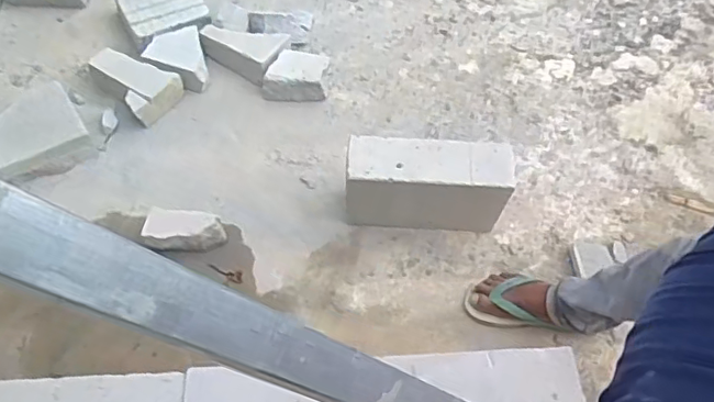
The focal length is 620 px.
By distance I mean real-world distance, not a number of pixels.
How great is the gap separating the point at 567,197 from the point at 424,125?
0.360m

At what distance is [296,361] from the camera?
0.350m

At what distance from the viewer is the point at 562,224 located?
1321 millimetres

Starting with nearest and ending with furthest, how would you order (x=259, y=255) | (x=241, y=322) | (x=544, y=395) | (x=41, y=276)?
(x=41, y=276) < (x=241, y=322) < (x=544, y=395) < (x=259, y=255)

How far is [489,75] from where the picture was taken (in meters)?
1.549

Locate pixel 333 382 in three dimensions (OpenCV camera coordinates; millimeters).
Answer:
(-14, 110, 375)

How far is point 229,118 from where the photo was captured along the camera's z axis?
1.422m

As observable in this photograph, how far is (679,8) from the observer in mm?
1690

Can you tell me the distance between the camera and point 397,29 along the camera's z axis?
1626 mm

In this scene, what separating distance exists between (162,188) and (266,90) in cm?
33.5

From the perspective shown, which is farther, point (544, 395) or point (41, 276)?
point (544, 395)

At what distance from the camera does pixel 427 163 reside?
1.152 metres

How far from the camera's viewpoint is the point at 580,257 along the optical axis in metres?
1.256

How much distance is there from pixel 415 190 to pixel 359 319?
265 millimetres

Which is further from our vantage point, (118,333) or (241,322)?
(118,333)

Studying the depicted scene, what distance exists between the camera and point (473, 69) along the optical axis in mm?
1558

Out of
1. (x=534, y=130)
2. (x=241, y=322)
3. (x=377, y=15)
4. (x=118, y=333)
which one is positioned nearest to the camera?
(x=241, y=322)

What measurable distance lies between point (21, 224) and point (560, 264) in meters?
1.179

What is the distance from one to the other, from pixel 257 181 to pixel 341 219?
0.665ft

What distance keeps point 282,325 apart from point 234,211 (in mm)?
973

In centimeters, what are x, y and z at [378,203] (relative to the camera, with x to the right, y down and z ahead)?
(4.2, 0.5, 121.0)

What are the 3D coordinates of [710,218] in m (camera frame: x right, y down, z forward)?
(0.762, 0.037, 1.340)
